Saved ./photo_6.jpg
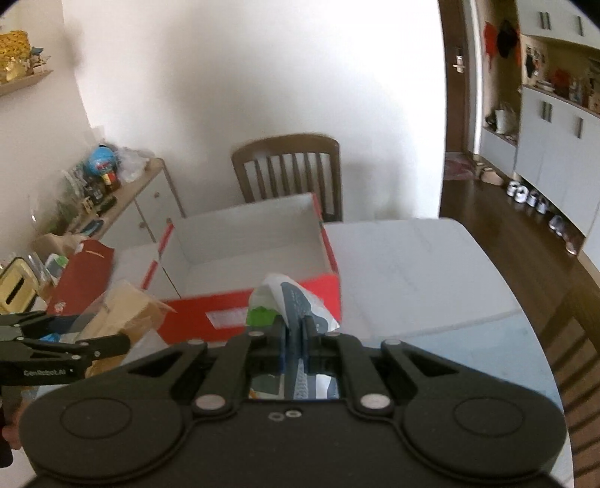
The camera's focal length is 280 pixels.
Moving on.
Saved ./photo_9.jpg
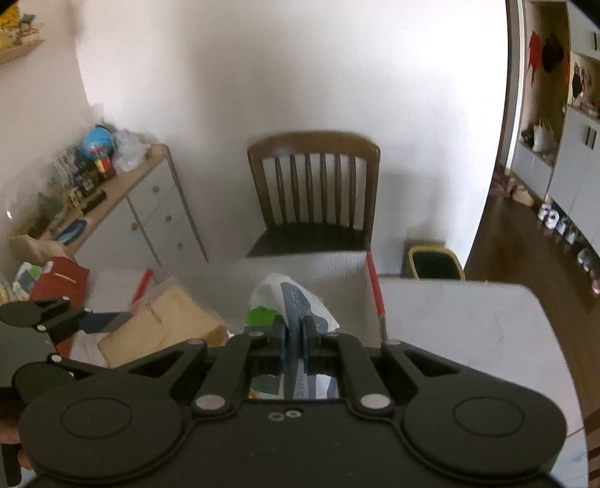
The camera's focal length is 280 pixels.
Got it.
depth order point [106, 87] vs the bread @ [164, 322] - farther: Point [106, 87]
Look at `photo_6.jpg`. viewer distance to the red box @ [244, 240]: 20.8 in
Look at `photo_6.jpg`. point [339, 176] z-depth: 42.7 in
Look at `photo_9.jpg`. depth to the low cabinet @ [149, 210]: 34.3 in
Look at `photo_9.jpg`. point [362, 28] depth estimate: 24.4 in
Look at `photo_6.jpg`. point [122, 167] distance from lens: 40.0 in
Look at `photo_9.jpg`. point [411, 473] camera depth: 1.4 in
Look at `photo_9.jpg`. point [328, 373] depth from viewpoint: 3.7 in
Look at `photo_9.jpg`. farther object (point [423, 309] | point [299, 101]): Point [299, 101]
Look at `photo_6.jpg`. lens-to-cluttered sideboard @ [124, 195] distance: 36.7 in
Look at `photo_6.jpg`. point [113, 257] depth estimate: 25.2 in
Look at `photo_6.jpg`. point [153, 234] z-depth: 40.7 in
